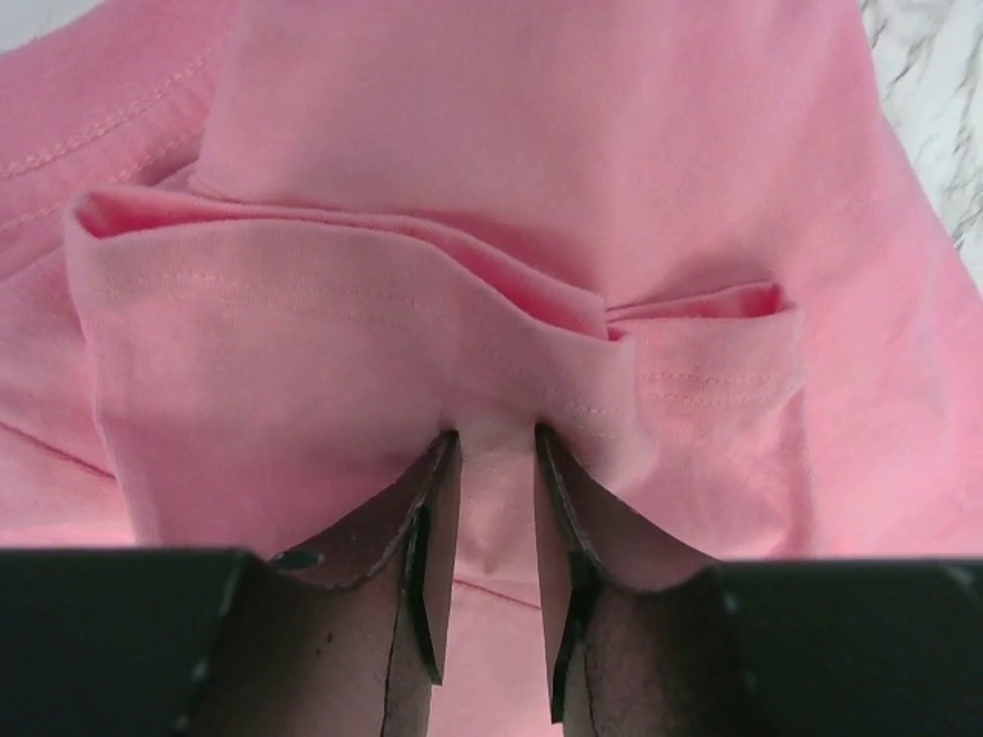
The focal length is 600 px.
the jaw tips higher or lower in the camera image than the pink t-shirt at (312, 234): Lower.
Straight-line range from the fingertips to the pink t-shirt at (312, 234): 2.6 inches.
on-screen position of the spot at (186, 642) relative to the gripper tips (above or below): Below.
